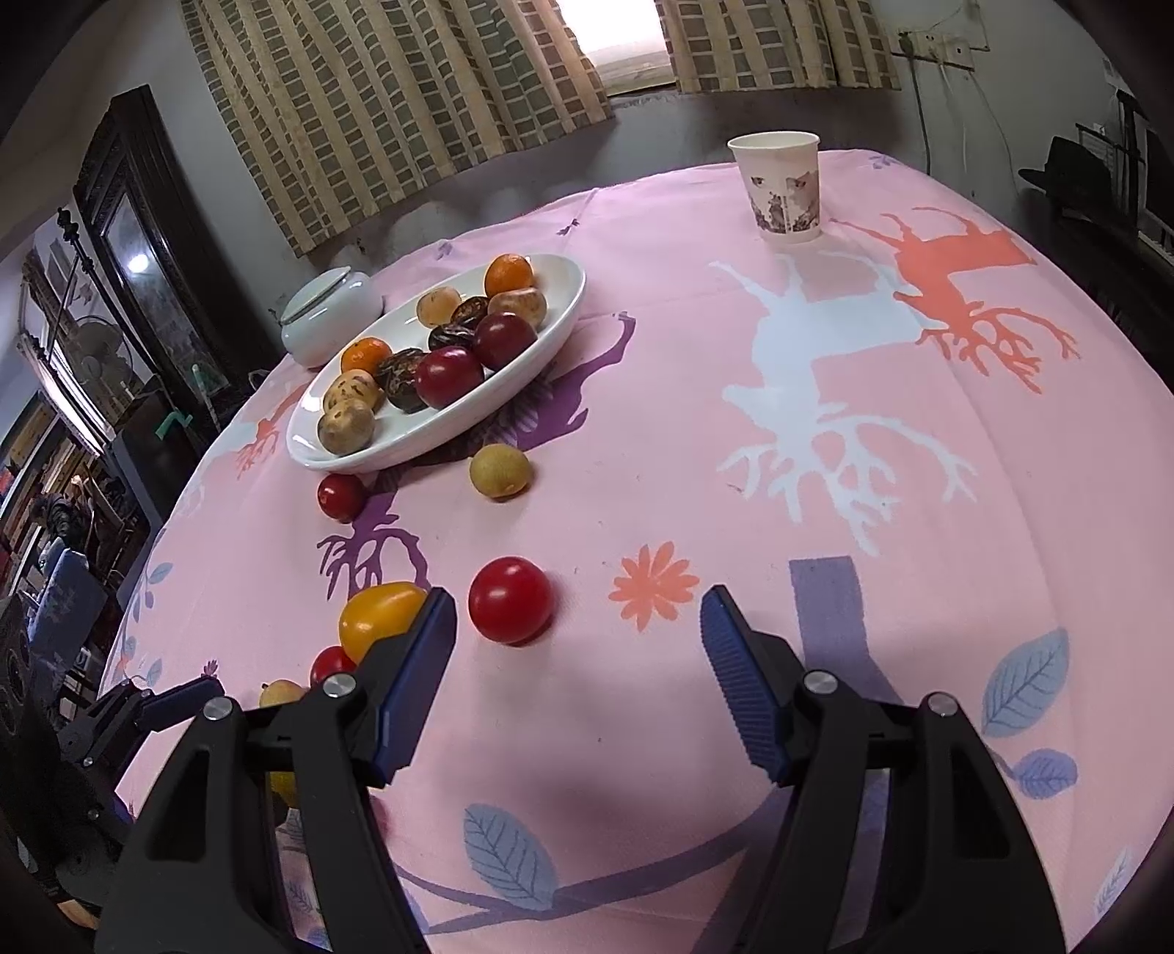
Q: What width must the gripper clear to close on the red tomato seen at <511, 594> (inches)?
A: 1.2 inches
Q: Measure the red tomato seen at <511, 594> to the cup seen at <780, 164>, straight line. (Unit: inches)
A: 12.6 inches
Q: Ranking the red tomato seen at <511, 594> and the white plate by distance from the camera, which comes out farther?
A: the white plate
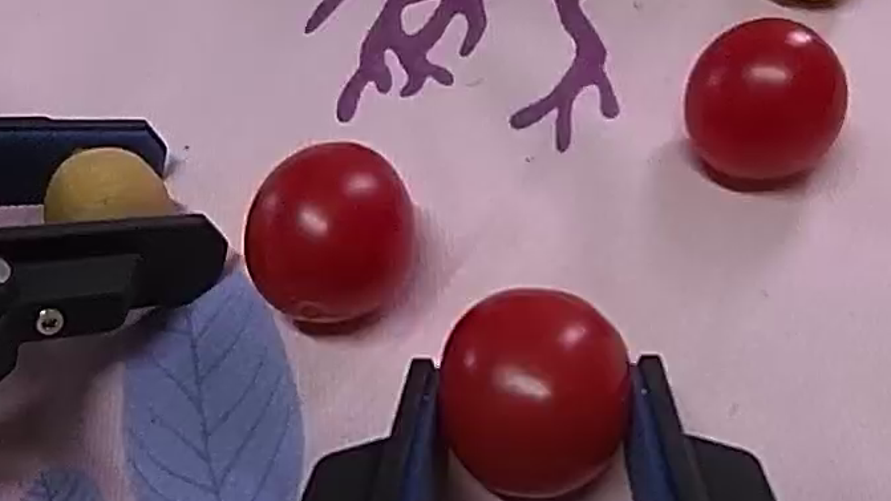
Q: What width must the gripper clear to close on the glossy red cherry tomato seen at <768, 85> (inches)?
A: 1.2 inches
